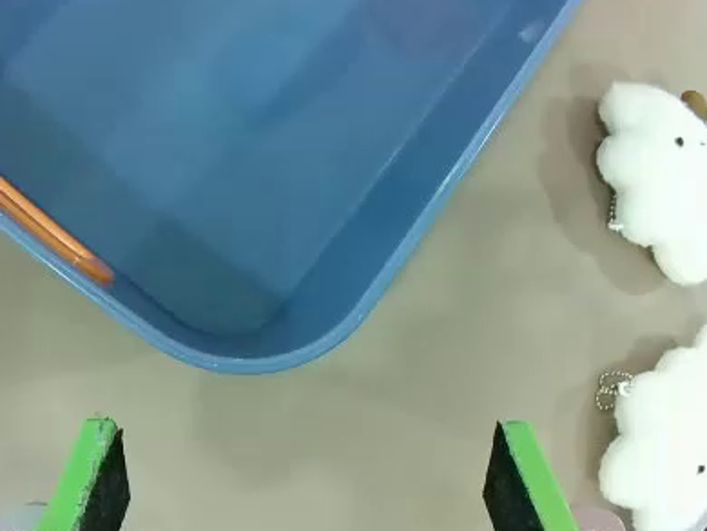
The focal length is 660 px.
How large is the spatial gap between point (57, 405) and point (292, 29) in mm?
177

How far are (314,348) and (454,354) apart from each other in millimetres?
125

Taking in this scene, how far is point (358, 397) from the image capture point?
25.8cm

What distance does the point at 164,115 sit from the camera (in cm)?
23.9

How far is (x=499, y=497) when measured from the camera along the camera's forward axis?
0.129 metres

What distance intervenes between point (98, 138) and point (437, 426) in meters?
0.178

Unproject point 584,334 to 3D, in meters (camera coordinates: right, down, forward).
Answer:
(0.107, 0.032, 0.289)

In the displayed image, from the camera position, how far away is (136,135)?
23.6 cm

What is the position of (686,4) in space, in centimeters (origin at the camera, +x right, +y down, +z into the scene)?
(20.1, -15.2, 33.5)

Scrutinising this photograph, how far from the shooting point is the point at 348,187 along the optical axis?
25.4 cm

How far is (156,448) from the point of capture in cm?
23.5

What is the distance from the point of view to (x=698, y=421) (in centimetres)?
25.6

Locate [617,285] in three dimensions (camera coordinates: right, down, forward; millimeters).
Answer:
(126, 10, 297)

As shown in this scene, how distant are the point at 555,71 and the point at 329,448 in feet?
0.668

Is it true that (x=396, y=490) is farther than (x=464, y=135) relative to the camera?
Yes

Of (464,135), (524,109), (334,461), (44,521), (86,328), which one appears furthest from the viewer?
(524,109)

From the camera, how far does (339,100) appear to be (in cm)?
25.9

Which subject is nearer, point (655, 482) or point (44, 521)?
point (44, 521)

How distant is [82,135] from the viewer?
0.230 metres

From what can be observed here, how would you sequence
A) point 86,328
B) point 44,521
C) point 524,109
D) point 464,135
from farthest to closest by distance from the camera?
point 524,109, point 86,328, point 464,135, point 44,521

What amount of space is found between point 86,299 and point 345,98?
0.129 metres

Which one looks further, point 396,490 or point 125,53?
point 396,490

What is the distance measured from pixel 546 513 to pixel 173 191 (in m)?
0.181
